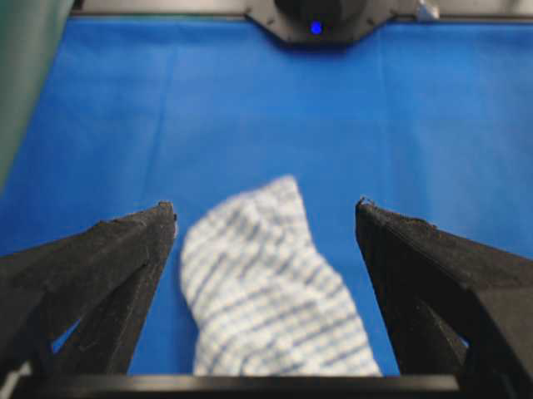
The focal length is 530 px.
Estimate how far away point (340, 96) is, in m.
0.644
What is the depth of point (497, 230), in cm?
53.3
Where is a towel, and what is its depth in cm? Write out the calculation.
Position in the image: (275, 312)
Endpoints: (197, 323), (337, 273)
Size in pixels = √((337 - 197)² + (323 - 273)²) = 149 px
True size ≈ 13.7 cm
Distance from the camera = focal length · true size / size in pixels = 530 · 13.7 / 149 = 48.7 cm
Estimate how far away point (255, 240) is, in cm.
52.5
